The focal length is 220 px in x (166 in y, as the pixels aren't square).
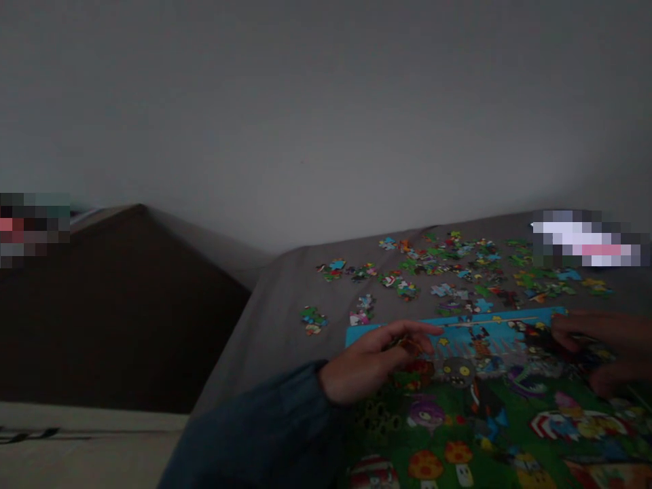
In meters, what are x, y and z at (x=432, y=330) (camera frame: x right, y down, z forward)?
(0.114, 0.125, 0.216)

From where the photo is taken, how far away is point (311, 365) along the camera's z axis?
217 millimetres

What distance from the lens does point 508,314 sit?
24.9cm

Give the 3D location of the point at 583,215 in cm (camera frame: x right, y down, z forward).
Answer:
(56.8, -8.6, 37.7)

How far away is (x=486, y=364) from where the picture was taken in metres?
0.215

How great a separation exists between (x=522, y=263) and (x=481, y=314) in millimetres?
148

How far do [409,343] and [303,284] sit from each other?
0.247m

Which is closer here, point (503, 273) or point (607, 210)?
point (503, 273)

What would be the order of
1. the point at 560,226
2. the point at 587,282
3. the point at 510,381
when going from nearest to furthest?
the point at 510,381
the point at 587,282
the point at 560,226

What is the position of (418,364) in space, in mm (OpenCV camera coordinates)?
(110, 193, 244)

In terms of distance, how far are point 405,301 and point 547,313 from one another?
189 millimetres

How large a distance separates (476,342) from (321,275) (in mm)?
295

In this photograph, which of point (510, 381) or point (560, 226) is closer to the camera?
point (510, 381)

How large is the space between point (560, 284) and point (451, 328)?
188 millimetres

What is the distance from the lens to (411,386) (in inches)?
8.92

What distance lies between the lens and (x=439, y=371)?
0.229 m

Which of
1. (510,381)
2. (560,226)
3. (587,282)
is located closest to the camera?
(510,381)

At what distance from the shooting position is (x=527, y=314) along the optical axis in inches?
9.46

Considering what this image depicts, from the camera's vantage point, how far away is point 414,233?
439mm

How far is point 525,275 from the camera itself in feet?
0.931

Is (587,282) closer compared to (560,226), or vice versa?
(587,282)

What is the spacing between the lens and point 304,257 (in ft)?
1.694

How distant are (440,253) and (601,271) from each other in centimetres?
23.9
